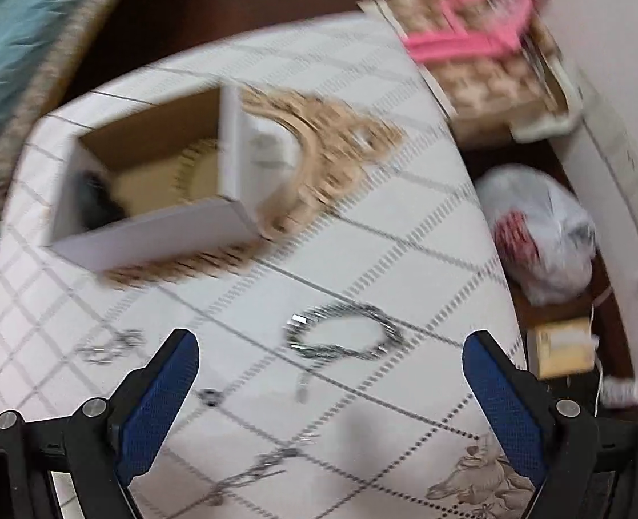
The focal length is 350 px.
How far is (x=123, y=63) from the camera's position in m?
1.137

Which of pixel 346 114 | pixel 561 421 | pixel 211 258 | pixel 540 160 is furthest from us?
pixel 540 160

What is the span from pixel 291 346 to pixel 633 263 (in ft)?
2.092

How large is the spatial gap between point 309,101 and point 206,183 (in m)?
0.128

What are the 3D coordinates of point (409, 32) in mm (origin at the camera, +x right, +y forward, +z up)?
(198, 642, 497)

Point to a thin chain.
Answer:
(259, 468)

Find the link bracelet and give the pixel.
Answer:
(344, 331)

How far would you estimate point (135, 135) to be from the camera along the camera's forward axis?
0.284 metres

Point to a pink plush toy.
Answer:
[481, 20]

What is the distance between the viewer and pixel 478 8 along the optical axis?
618 mm

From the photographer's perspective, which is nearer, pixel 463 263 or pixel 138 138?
pixel 463 263

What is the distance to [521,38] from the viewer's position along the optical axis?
56.2 cm

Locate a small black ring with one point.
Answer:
(208, 398)

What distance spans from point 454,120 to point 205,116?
1.532 feet

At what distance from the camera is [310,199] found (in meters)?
0.282

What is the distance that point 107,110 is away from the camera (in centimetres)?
37.2

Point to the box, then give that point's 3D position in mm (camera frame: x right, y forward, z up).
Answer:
(150, 180), at (-166, 312, 75)

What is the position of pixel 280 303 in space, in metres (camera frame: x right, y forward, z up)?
(-0.028, 0.256, -0.032)

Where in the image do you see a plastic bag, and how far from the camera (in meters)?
(544, 237), 0.499 meters

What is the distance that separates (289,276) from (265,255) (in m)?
0.026

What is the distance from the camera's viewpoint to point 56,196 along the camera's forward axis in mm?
240

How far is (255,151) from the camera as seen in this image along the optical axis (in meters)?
0.293

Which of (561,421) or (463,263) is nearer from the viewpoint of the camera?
(561,421)
